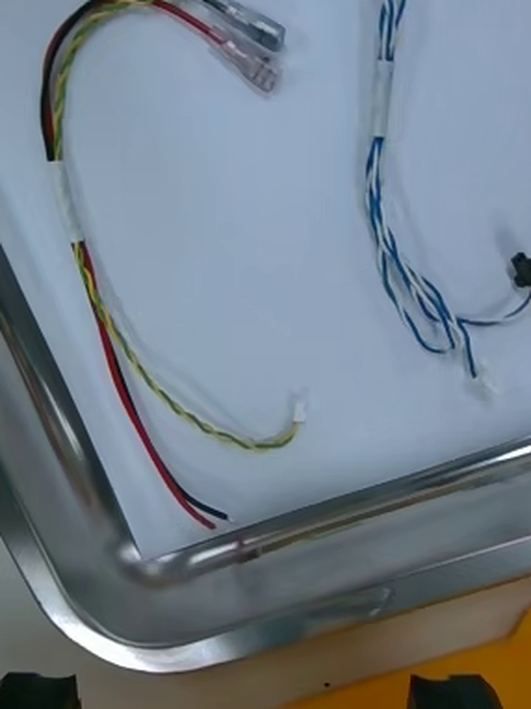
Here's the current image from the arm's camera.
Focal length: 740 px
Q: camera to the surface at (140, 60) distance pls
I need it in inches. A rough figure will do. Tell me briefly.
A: The surface at (140, 60) sits 8 inches from the camera.
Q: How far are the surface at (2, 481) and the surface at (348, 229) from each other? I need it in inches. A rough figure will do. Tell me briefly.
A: As the crow flies, the surface at (2, 481) to the surface at (348, 229) is 5 inches.
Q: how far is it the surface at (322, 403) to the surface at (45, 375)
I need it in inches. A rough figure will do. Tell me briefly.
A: The Euclidean distance from the surface at (322, 403) to the surface at (45, 375) measures 3 inches.
